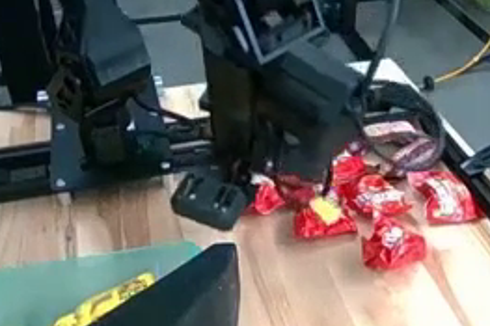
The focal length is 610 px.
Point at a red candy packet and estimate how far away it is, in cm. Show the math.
Location: (395, 246)
Opposite edges: (362, 244), (425, 244)
Span in the image = 425 - 362 = 63 px
Actual span: about 6.2 cm
Distance = focal length * actual span / span in the image = 610 * 6.2 / 63 = 60.0 cm
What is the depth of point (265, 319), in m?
0.52
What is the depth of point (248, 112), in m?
0.47
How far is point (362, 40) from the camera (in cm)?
280.2
